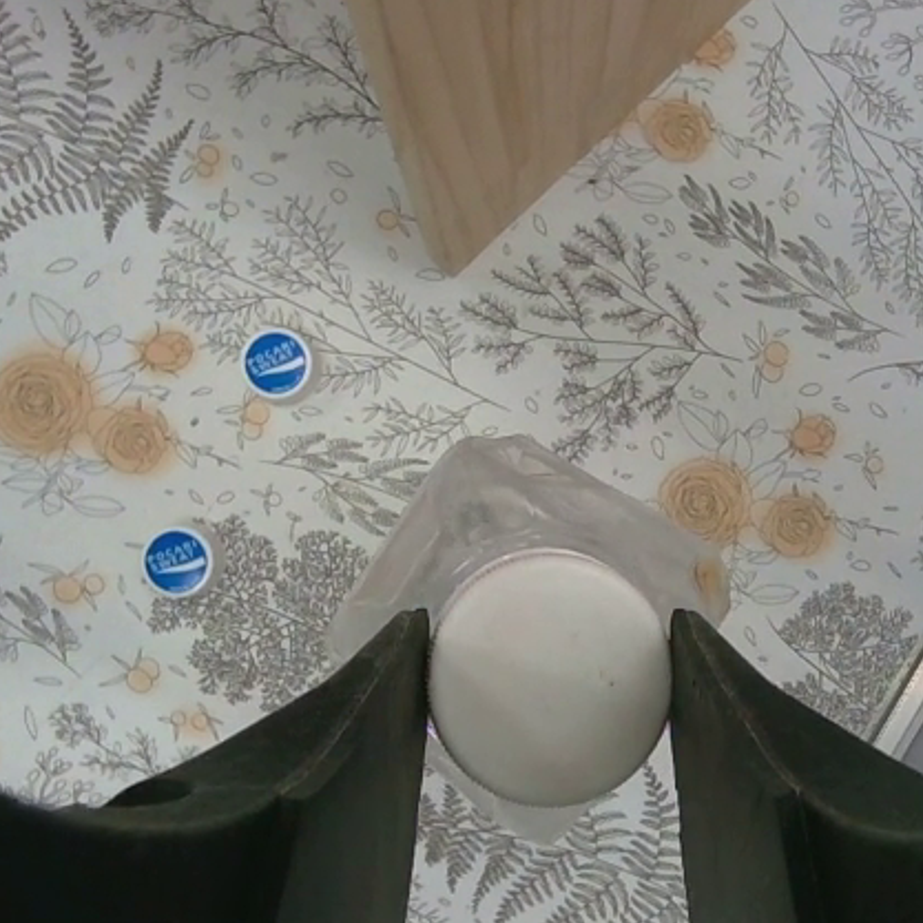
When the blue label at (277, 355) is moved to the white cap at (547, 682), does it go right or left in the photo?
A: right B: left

A

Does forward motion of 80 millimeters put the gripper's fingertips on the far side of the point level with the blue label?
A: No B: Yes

A

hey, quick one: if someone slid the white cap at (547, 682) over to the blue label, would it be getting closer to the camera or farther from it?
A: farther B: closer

A

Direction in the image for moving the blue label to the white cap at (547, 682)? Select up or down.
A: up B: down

B

